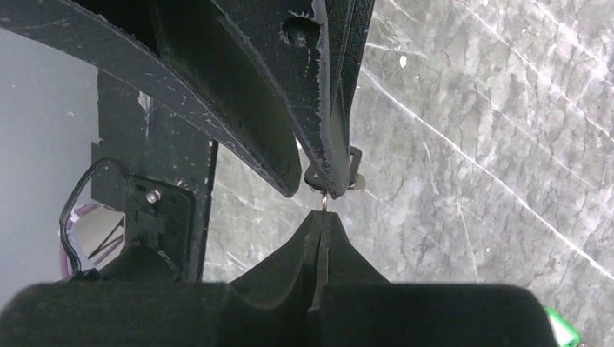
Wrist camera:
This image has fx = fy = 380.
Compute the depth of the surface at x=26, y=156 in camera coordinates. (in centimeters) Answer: Approx. 41.4 cm.
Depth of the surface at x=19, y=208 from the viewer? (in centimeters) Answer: Approx. 45.0 cm.
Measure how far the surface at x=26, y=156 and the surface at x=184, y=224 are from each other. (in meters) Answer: Approx. 0.188 m.
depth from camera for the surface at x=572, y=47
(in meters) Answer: Approx. 0.235 m.
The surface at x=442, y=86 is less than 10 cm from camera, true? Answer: No.
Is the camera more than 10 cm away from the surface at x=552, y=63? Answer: Yes.
